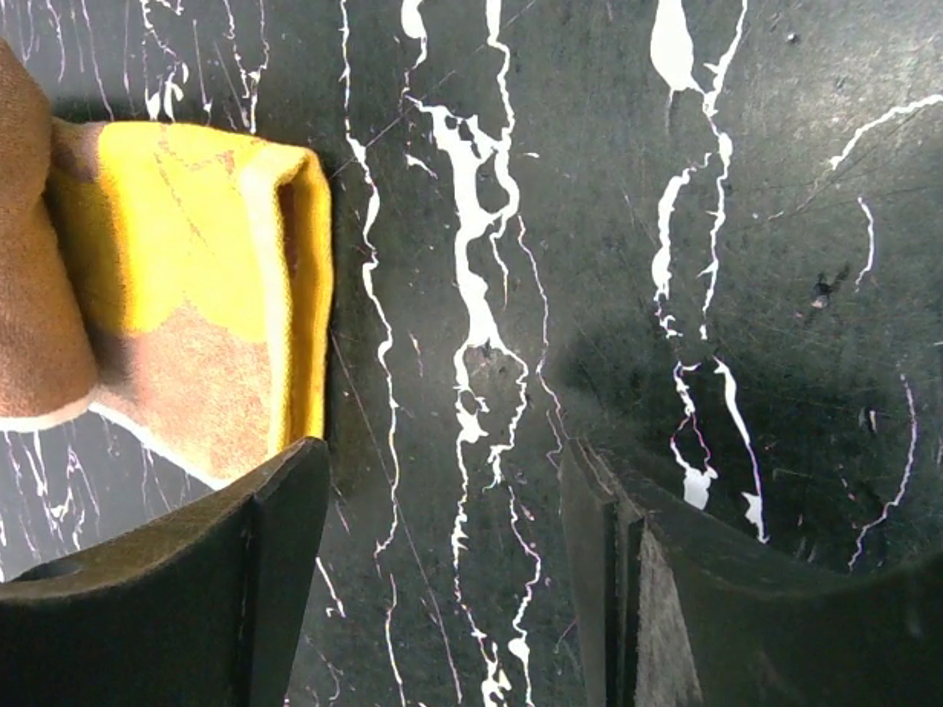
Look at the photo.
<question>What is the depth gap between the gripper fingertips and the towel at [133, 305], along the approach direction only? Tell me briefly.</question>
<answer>Estimated 0.106 m.</answer>
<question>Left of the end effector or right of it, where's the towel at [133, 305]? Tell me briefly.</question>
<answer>Should be left.</answer>
